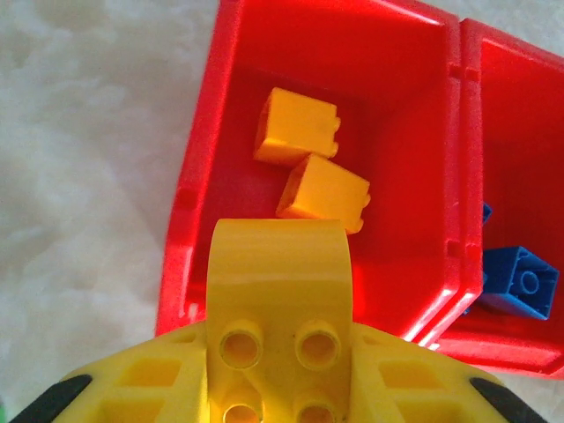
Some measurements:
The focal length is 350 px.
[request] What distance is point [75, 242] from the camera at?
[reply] around 18.0 centimeters
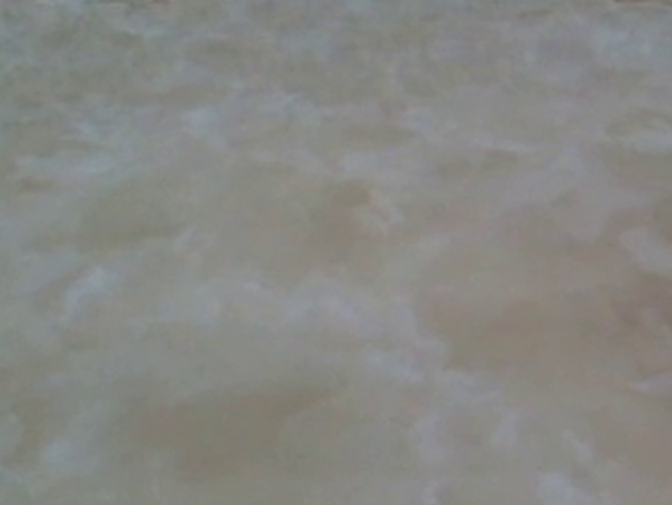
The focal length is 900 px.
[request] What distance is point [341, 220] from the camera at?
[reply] around 26.8 centimeters
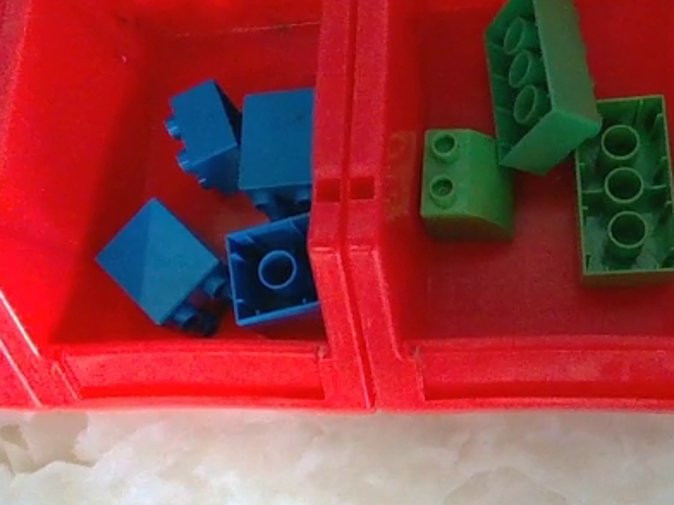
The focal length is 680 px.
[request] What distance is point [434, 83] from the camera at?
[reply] around 27.5 centimeters
